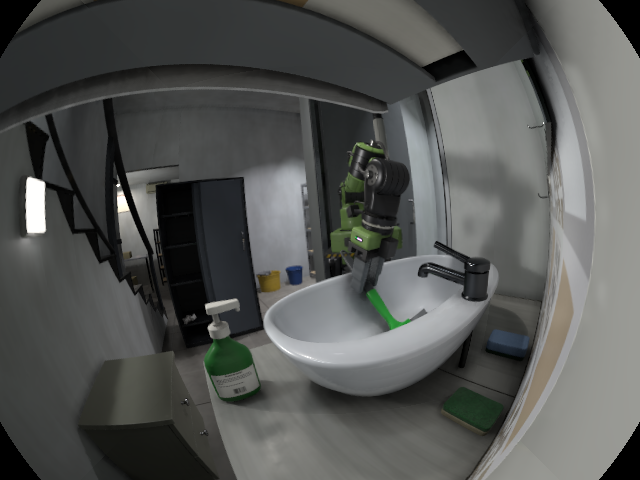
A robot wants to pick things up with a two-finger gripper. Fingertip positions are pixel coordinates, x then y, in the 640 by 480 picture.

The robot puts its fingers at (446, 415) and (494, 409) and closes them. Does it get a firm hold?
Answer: No

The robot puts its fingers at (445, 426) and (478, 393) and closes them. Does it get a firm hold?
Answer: Yes

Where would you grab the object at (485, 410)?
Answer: [[450, 432], [484, 394]]

